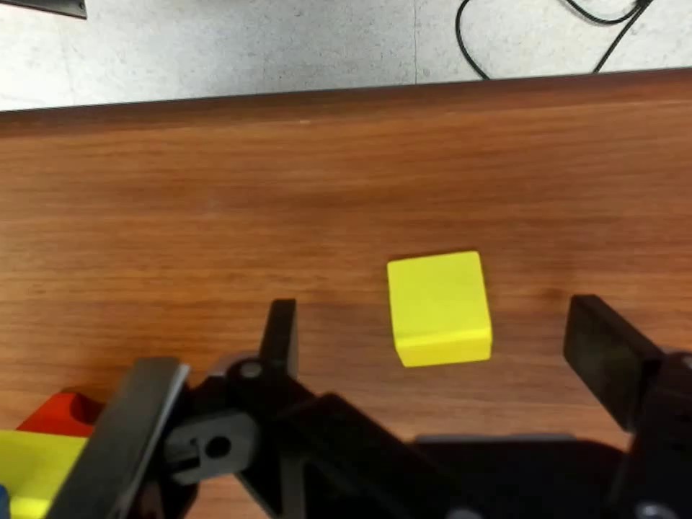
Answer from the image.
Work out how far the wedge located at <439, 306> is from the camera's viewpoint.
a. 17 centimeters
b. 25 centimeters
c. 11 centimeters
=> a
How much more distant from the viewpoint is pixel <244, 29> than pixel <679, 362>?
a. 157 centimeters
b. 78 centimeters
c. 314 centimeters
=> b
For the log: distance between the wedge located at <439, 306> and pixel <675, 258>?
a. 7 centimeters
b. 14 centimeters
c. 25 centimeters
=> a
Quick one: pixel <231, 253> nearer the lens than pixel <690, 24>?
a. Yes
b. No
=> a
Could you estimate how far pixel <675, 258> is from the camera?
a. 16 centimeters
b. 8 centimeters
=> a
